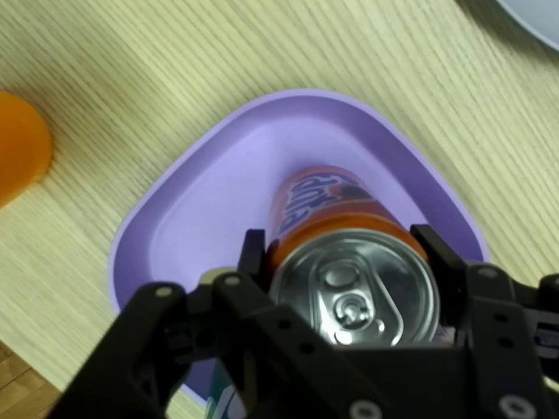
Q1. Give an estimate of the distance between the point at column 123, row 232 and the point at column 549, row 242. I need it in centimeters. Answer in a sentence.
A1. The segment joining the point at column 123, row 232 and the point at column 549, row 242 has a length of 24.7 cm.

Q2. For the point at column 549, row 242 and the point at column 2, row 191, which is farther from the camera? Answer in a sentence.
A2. Comparing the point at column 549, row 242 with the point at column 2, row 191, the object at greater depth is the point at column 549, row 242.

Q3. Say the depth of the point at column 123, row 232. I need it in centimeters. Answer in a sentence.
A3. From the lens, the point at column 123, row 232 is about 22.5 cm away.

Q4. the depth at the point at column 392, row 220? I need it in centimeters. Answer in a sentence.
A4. The camera sees the point at column 392, row 220 at a depth of 15.4 cm.

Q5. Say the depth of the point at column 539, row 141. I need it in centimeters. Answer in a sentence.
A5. Looking through the camera, the point at column 539, row 141 is about 24.7 cm away.

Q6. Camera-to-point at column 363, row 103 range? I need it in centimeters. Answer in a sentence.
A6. In camera coordinates, the point at column 363, row 103 has a depth of 22.3 cm.

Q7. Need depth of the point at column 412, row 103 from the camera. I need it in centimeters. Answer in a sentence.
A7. The distance from the camera to the point at column 412, row 103 is 23.9 cm.

